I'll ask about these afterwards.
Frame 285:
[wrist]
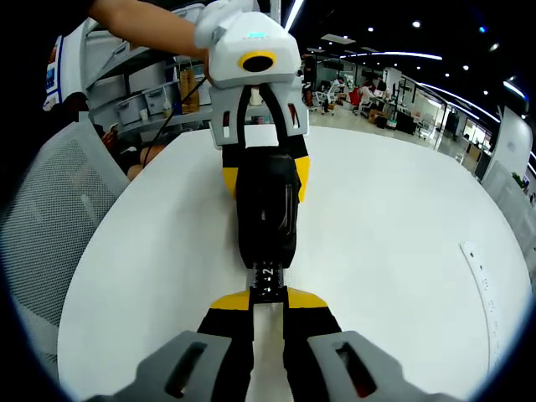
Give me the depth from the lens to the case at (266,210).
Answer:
0.113 meters
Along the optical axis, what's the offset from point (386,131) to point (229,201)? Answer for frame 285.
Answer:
-2.857 meters
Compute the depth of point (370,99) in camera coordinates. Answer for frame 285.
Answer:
3.521 meters
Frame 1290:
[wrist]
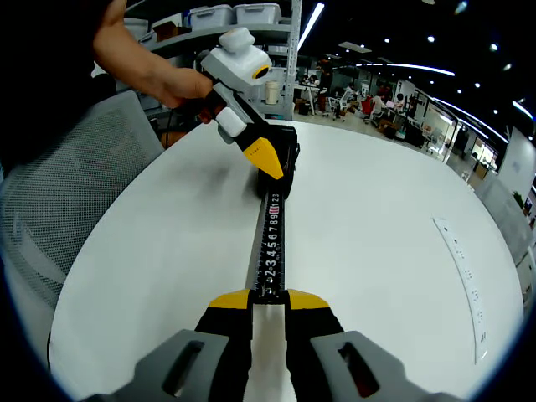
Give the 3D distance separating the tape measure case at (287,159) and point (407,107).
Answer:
5.527 meters
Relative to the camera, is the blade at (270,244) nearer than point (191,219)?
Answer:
yes
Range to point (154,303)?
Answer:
0.120 meters
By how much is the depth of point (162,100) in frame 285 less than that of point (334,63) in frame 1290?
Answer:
2.838 meters
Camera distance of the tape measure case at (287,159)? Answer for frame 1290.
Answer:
0.211 meters
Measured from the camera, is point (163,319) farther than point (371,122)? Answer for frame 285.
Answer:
no
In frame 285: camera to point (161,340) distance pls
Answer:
0.094 meters
